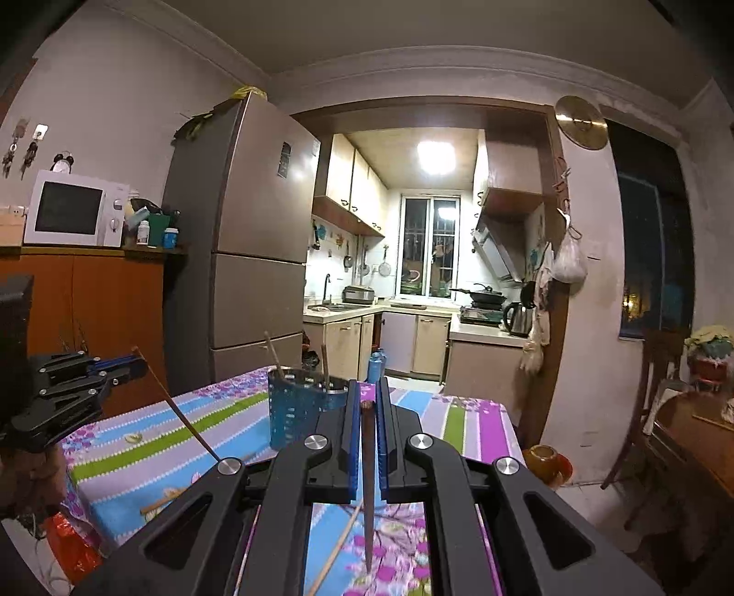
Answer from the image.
The scene depth at the point at (546, 284) is 1.189 m.
The depth of the point at (170, 130) is 1.009 m.
In terms of distance to the camera, between the point at (197, 303) and the point at (448, 267) the larger belongs to the point at (448, 267).
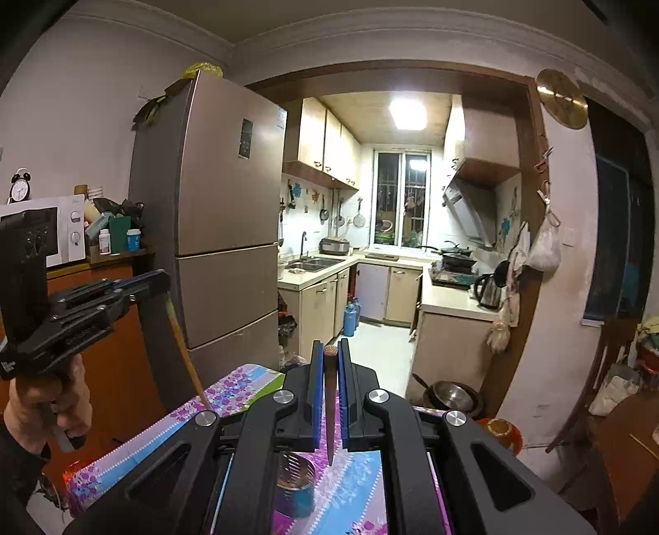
The scene depth at the point at (211, 80) is 0.641 m.
The depth of the point at (439, 123) is 2.043 m.
In terms of distance to the camera, between the point at (365, 326) and the point at (121, 257) the larger belongs to the point at (365, 326).
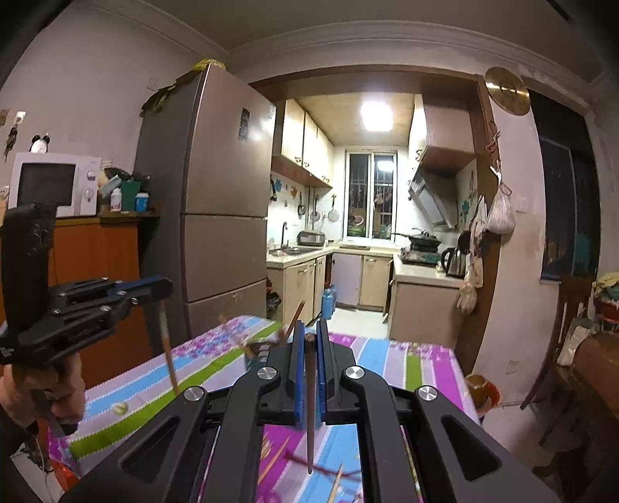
The scene depth at the point at (466, 353) is 1.217 m.
The depth of the point at (383, 212) is 3.390 m.
In terms of distance to the camera, between the point at (483, 182) and the point at (368, 254) the larger belongs to the point at (368, 254).
